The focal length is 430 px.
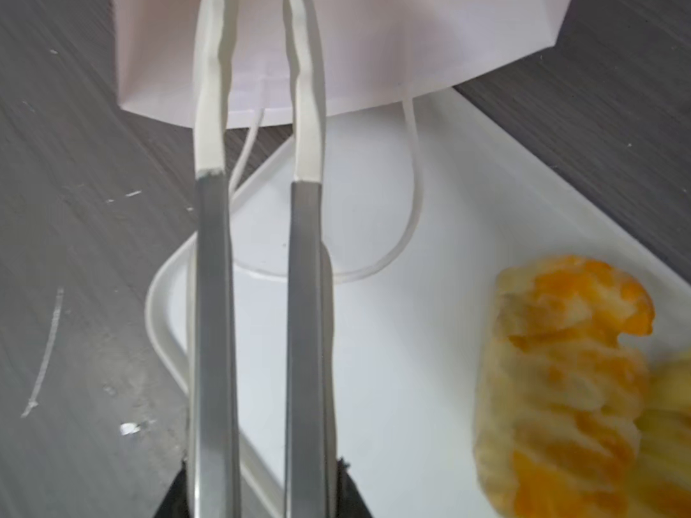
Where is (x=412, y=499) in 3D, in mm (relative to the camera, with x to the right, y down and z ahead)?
(31, 115, 234)

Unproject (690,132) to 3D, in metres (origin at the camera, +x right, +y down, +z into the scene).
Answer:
(0.179, -0.064, 0.267)

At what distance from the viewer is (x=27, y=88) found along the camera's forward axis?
0.278m

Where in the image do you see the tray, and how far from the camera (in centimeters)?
(408, 353), 24.5 centimeters

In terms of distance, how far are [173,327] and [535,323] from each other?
7.47 inches

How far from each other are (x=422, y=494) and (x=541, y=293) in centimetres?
11.2

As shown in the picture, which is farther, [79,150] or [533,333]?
[79,150]

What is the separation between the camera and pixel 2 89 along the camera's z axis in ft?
0.913

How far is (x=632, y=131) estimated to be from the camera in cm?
26.8

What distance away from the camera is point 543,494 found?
19.5cm

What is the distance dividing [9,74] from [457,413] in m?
0.375

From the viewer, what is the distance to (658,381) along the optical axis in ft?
0.750

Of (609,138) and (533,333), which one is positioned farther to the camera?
(609,138)

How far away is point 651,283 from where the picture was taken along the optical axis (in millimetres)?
250

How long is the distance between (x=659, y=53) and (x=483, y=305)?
16.7 centimetres

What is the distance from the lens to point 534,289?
0.692ft

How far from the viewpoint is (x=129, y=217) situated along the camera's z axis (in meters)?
0.261
